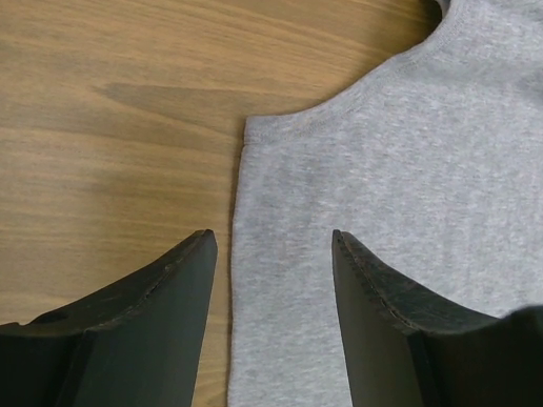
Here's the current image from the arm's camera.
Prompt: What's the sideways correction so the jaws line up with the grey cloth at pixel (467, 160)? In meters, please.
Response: 0.132 right

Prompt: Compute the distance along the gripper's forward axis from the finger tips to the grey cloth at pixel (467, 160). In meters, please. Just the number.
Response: 0.118

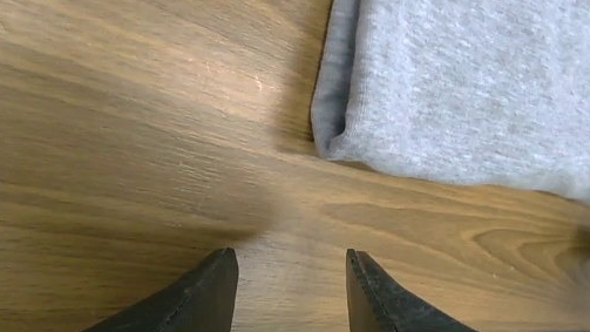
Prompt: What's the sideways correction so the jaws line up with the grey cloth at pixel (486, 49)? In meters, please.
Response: 0.082 right

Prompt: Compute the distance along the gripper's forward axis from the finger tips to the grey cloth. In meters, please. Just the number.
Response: 0.093

